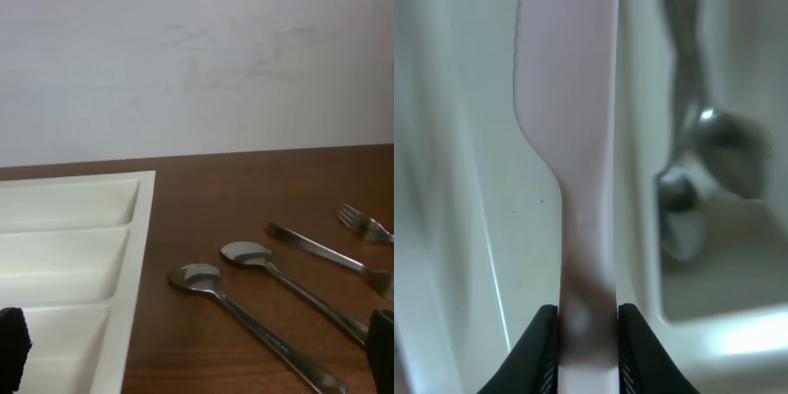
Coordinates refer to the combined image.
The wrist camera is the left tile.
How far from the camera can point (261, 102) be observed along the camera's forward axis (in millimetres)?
578

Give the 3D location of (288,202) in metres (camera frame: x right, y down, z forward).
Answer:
(0.121, 0.006, 0.473)

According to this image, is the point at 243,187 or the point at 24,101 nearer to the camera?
the point at 243,187

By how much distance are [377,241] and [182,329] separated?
23.7cm

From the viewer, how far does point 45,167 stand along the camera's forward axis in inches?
24.17

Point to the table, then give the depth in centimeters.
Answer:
[224,202], 47.9 centimeters

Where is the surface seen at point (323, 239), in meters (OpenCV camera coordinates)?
(0.141, 0.048, 0.396)

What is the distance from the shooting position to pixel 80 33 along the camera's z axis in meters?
0.524

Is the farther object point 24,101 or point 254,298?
point 24,101

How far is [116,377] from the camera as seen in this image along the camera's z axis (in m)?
0.200

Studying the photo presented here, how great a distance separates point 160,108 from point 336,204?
12.23 inches

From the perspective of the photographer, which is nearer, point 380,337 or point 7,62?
point 380,337

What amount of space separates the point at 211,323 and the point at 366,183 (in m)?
0.327

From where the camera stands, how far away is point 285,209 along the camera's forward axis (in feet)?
1.501

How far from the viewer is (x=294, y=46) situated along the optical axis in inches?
21.06

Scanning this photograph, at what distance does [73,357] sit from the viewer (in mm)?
267

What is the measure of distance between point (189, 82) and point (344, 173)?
0.277 m

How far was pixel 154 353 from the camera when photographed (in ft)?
0.922
